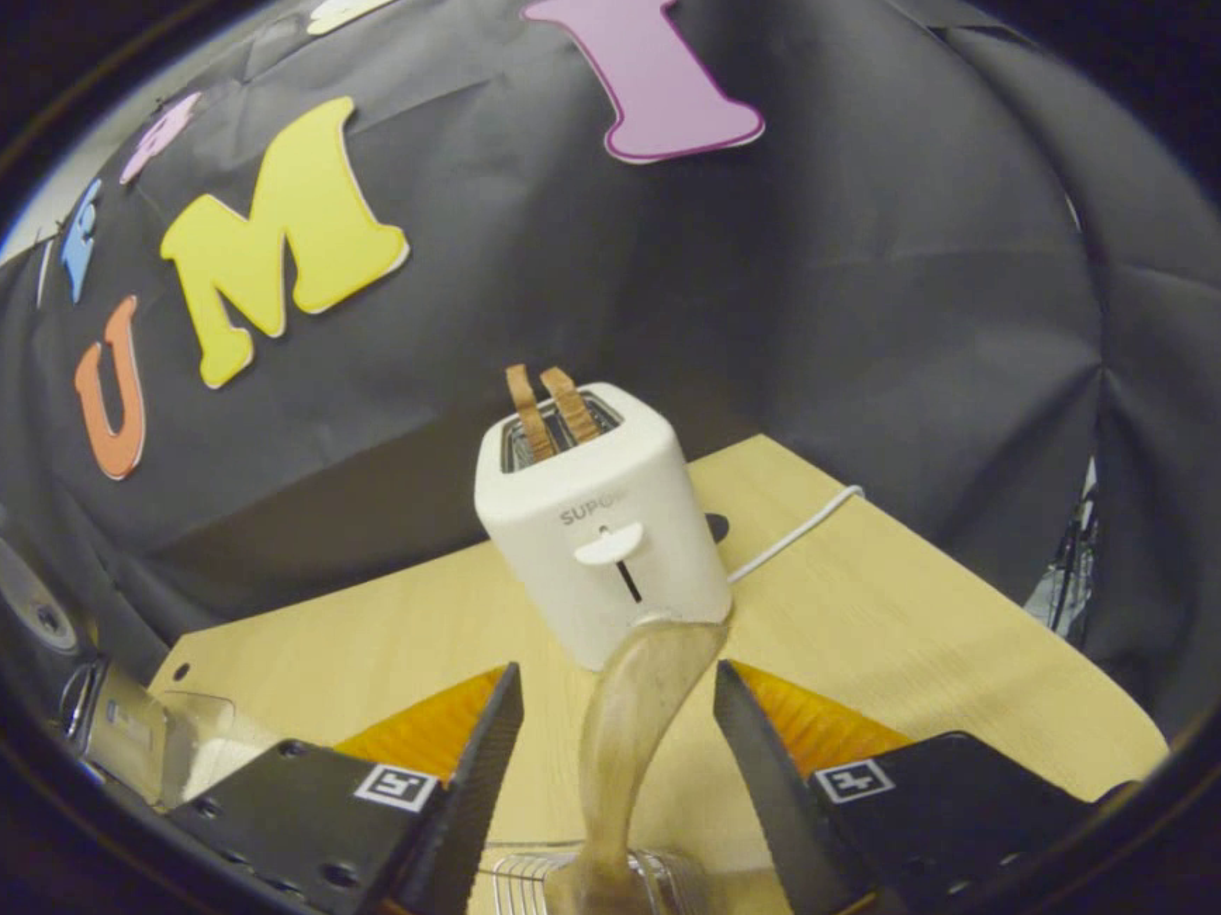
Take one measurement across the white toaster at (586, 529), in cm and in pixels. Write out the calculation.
True size: about 10.6 cm
Edges: (507, 561), (692, 487)
Size in pixels = sqrt((692 - 507)^2 + (561 - 487)^2) = 199 px
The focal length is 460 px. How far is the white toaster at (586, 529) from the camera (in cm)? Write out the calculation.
Depth = focal length * true size / size in pixels = 460 * 10.6 / 199 = 24.5 cm
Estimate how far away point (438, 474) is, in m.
0.485
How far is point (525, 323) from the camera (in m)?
0.396
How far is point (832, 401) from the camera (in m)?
0.448
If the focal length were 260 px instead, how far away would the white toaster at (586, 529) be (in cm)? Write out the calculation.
Depth = focal length * true size / size in pixels = 260 * 10.6 / 199 = 13.8 cm
